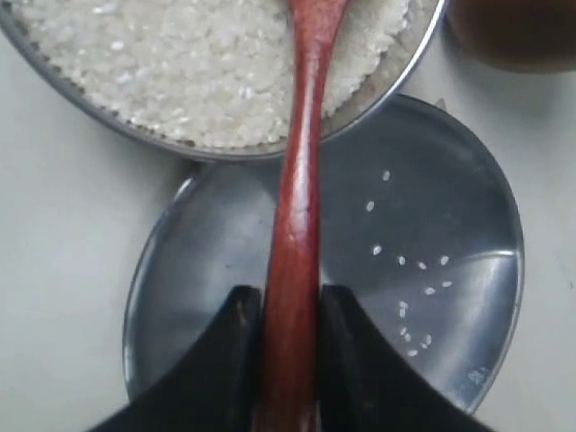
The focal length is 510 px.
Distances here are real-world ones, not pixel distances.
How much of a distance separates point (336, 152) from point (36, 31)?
0.130 metres

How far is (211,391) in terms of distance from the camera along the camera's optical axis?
3.00 inches

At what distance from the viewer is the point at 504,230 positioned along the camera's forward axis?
260mm

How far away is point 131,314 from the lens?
0.191 metres

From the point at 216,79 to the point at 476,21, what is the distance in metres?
0.121

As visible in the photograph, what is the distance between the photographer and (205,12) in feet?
0.457

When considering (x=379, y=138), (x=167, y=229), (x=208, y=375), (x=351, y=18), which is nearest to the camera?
(x=208, y=375)

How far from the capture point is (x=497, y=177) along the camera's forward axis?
248mm

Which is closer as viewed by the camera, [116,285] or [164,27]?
[164,27]

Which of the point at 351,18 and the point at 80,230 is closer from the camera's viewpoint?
the point at 351,18

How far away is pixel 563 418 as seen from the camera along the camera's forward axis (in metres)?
0.342

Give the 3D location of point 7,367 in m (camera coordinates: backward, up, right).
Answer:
(-0.196, -0.056, -0.104)

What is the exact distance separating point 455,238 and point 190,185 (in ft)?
0.461

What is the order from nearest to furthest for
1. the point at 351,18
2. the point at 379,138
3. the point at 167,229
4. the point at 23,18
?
1. the point at 23,18
2. the point at 351,18
3. the point at 167,229
4. the point at 379,138

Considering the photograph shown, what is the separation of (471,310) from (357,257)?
7.6cm

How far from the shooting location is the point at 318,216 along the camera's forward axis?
114mm

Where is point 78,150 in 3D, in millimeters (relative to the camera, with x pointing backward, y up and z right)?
(-186, 24, -76)

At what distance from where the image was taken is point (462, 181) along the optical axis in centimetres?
24.6

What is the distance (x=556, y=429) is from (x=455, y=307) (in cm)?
14.7

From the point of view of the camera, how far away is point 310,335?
0.106 metres

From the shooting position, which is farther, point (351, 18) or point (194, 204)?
point (194, 204)

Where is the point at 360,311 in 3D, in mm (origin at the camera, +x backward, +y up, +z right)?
(-105, -19, 15)

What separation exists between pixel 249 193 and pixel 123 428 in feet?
0.485
